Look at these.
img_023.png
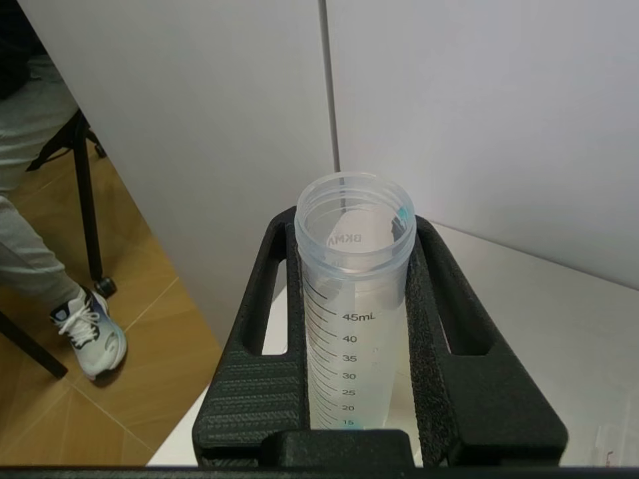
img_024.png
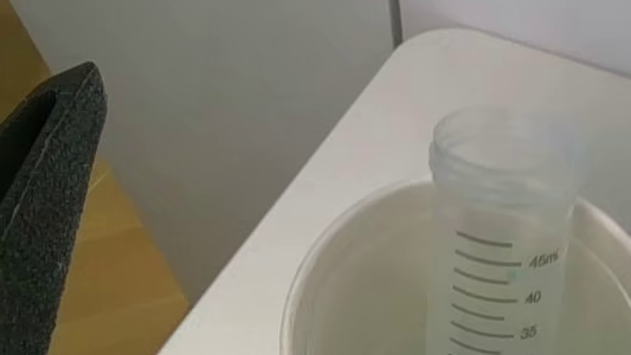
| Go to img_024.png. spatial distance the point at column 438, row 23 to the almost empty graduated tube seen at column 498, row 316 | 21.6 centimeters |
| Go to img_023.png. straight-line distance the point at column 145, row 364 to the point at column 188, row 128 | 90.1 centimeters |
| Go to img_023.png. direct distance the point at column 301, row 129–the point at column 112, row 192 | 156.8 centimeters |
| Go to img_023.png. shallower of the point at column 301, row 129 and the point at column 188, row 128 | The point at column 301, row 129 |
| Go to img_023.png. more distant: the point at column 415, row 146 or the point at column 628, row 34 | The point at column 415, row 146 |
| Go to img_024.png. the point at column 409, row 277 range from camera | 20.8 centimeters |
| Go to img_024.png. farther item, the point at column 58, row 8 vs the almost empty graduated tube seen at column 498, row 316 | The point at column 58, row 8 |
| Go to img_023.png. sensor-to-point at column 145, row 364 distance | 116.8 centimeters |
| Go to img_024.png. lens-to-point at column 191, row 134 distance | 68.9 centimeters |
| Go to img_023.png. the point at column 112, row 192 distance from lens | 169.3 centimeters |
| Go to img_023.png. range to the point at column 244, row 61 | 34.0 centimeters |
